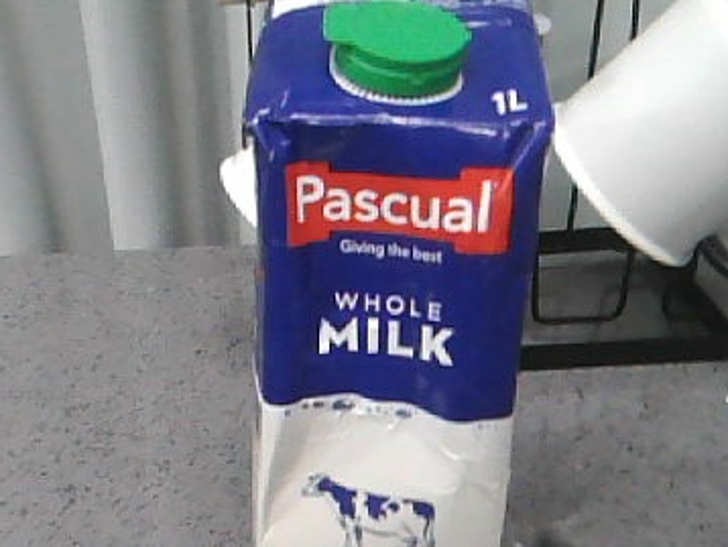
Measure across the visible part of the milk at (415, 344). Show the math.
Physical size ≈ 6.7 cm
Endpoints: (257, 344), (517, 344)
Size in pixels = 517 − 257 = 260 px
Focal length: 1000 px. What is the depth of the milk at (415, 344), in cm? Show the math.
Depth = focal length × physical size ÷ size in pixels = 1000 × 6.7 ÷ 260 = 25.8 cm
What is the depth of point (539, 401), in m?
0.474
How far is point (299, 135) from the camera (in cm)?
23.8
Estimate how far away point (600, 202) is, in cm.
42.8
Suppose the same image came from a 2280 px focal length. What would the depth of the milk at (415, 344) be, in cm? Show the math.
Depth = focal length × physical size ÷ size in pixels = 2280 × 6.7 ÷ 260 = 58.8 cm
